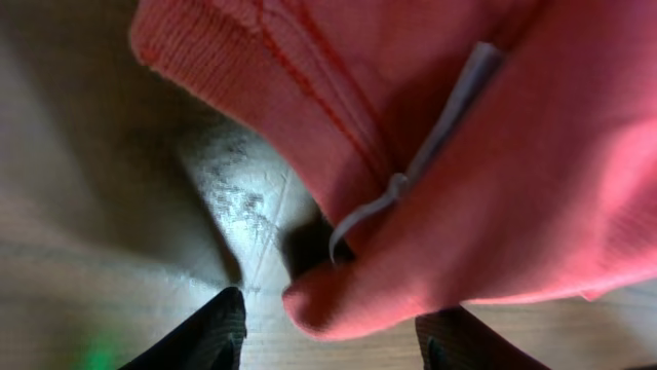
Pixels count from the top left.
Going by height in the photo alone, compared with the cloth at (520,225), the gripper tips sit lower.
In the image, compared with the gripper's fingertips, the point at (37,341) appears lower.
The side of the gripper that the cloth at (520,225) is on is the right.
